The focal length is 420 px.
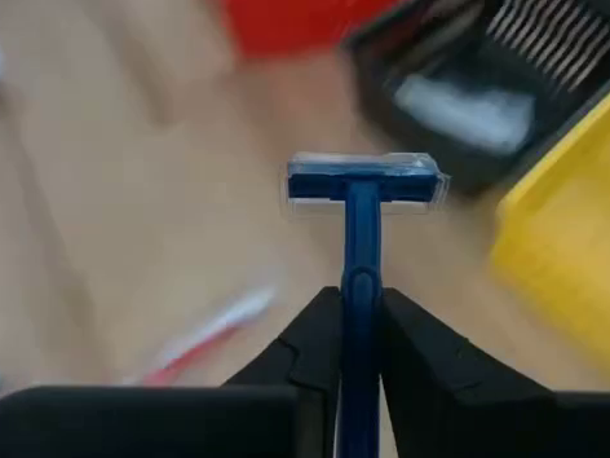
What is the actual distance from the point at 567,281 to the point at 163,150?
0.213 metres

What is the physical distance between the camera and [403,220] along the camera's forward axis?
8.93 inches

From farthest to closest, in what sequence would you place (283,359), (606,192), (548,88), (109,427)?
(548,88), (606,192), (283,359), (109,427)

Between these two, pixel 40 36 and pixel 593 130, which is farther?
pixel 40 36

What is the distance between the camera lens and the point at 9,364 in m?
0.191

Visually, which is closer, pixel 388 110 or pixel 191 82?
pixel 388 110

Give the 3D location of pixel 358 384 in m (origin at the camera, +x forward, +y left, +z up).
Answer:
(0.089, -0.011, -0.033)

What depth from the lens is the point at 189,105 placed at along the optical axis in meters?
0.260

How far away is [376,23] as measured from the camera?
0.719 feet

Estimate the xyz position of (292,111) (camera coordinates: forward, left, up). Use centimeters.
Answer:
(26.0, 0.7, 7.2)

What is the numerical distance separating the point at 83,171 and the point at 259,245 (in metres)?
0.108

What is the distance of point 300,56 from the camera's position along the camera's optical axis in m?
0.281

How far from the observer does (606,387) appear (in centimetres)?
18.8

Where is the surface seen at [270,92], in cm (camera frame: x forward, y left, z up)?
(26.6, 2.1, 8.6)

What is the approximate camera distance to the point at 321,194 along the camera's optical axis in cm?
11.1

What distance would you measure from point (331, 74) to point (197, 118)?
9.1cm

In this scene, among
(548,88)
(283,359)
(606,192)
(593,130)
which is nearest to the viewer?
(283,359)

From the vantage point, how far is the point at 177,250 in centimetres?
21.7

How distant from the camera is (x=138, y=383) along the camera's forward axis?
0.188m

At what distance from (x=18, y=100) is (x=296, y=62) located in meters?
0.170

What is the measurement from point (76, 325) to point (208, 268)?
6.4 cm

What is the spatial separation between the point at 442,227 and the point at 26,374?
8.29 inches

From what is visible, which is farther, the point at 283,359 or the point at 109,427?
the point at 283,359
